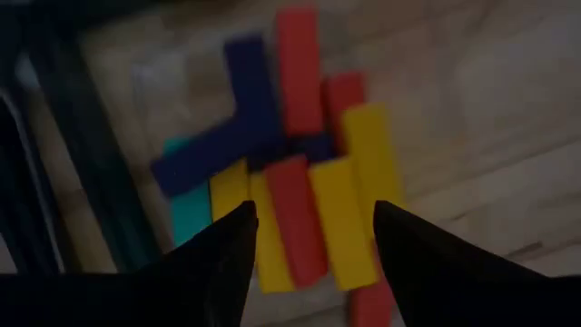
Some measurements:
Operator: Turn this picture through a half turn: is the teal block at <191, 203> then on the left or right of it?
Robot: right
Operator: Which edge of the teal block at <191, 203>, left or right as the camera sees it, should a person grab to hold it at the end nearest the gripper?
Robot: right
